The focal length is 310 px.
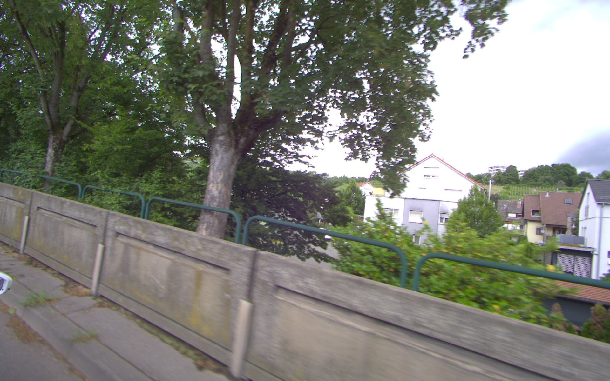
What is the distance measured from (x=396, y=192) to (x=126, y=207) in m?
6.72

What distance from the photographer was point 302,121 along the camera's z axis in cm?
645

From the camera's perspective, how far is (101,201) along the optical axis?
904 cm

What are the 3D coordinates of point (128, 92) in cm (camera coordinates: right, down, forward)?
(-521, -301, 918)

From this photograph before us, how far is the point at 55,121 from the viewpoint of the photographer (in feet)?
35.0

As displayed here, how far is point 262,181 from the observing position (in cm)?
913

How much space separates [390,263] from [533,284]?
5.88 feet

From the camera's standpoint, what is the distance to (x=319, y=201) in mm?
10675

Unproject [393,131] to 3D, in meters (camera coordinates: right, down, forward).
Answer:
(1.72, -1.27, 6.17)

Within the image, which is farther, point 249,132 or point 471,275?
point 249,132

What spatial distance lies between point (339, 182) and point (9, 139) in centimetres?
1383

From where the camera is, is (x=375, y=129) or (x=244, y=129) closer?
(x=375, y=129)

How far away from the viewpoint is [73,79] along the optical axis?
39.5 ft

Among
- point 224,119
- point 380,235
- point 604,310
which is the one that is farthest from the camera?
point 604,310

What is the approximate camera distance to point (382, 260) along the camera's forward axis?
481 centimetres

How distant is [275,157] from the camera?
33.7 ft

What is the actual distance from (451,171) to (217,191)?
118 ft

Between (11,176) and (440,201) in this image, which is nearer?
(11,176)

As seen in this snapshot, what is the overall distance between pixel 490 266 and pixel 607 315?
12.7 meters

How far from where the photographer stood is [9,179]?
39.3ft

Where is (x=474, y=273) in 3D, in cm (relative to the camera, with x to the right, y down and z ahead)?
(231, 99, 431)

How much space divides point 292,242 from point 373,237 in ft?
16.4

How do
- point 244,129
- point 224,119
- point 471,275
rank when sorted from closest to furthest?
1. point 471,275
2. point 224,119
3. point 244,129
